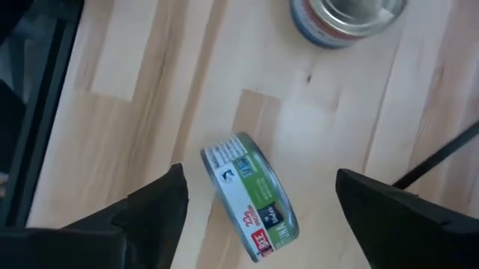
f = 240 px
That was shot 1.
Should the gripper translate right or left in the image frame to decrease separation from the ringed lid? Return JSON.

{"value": "right"}

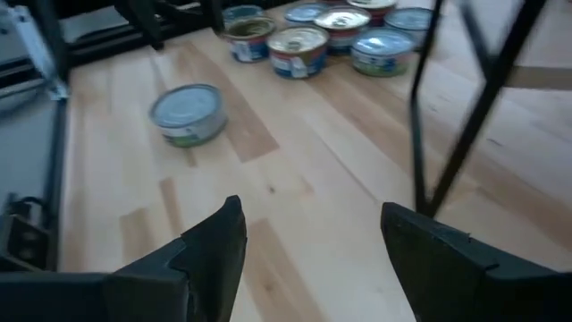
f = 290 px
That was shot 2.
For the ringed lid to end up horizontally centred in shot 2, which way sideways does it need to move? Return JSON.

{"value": "right"}

